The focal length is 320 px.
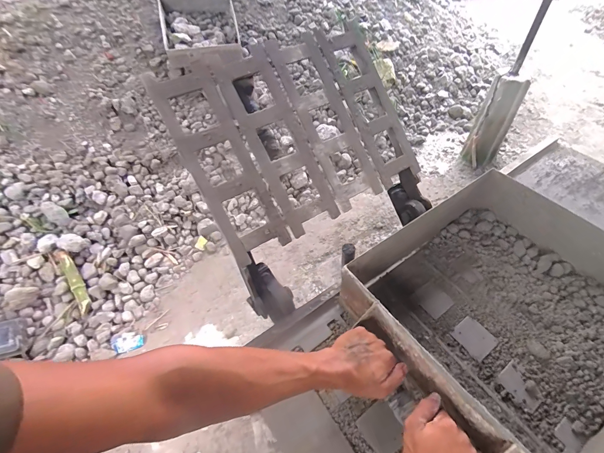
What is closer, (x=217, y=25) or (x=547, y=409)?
(x=547, y=409)

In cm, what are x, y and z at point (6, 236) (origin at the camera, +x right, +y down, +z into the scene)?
(-157.2, 5.5, 179.3)

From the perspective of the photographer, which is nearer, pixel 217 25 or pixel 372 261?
pixel 372 261

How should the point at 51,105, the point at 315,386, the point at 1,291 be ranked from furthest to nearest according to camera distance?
the point at 51,105 → the point at 1,291 → the point at 315,386

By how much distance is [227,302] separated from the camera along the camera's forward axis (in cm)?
167.3

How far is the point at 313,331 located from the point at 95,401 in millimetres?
431

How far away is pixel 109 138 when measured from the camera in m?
2.154

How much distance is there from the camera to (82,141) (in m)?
2.075

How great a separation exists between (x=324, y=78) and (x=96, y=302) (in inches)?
65.45

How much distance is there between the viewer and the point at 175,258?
1889mm

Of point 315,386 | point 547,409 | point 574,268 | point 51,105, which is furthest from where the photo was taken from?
point 51,105

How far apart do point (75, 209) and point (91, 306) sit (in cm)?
58.5

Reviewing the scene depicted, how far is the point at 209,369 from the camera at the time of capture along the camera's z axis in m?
0.328

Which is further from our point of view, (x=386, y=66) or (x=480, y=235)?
(x=386, y=66)

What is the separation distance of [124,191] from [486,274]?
1984 mm

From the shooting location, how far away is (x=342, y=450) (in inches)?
20.29

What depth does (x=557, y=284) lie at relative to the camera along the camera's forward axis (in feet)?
2.150

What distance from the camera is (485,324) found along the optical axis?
0.636 metres

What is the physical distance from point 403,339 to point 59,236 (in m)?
1.931

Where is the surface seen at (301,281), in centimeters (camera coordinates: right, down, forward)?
(0.3, 30.0, 171.9)

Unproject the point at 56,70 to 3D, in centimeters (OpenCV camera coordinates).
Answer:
(-163.2, -104.6, 221.2)

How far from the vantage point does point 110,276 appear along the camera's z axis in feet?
5.863

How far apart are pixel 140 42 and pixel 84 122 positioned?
71.3 cm
